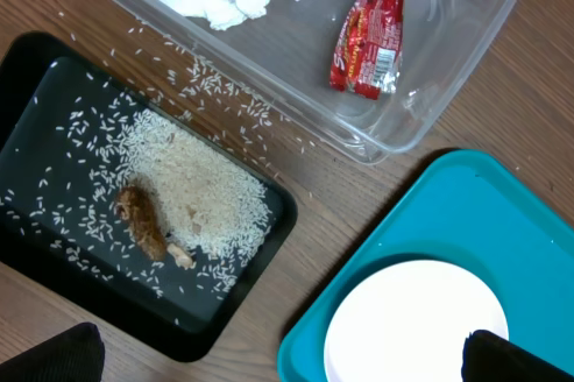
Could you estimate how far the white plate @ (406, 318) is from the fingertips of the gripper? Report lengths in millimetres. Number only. 326
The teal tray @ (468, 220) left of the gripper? No
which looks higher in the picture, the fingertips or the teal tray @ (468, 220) The teal tray @ (468, 220)
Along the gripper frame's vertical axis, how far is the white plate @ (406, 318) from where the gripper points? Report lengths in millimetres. down: 197
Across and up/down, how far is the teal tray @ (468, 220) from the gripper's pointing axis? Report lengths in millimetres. right: 183, down: 103
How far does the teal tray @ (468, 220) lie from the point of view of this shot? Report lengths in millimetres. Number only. 378
